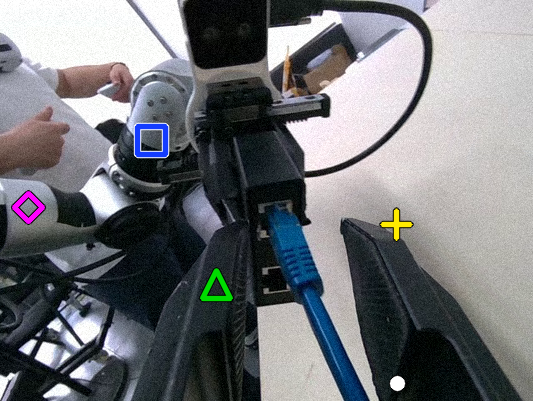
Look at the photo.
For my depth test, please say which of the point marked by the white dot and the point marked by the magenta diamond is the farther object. point marked by the magenta diamond
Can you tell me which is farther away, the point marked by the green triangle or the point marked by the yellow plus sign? point marked by the yellow plus sign
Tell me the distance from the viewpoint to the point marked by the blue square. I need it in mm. 254
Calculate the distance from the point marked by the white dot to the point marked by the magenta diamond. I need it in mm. 286
